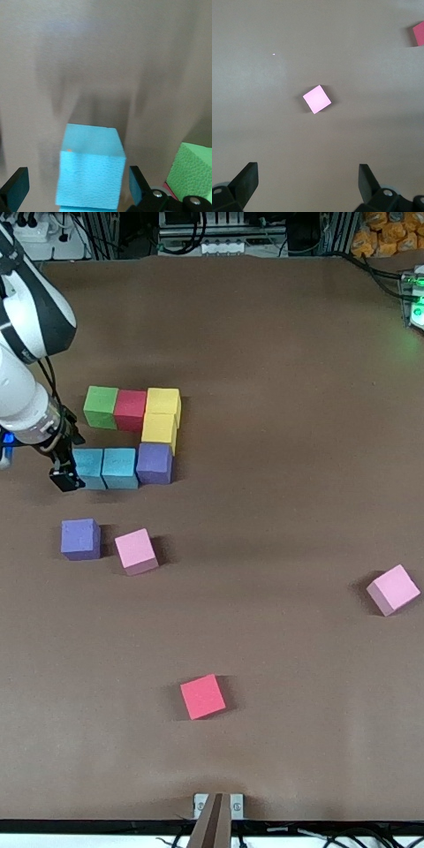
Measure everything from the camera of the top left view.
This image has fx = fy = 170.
Prompt: Looking at the gripper, is the end blue block at pixel x=91, y=159 off to its left or its right?
Response: That's right.

Prompt: Up or down, and how much, to bring the fingers in line with the end blue block at pixel x=91, y=159 in the wrist camera picture? Answer in m.
Response: Shift 0.020 m up to line up.

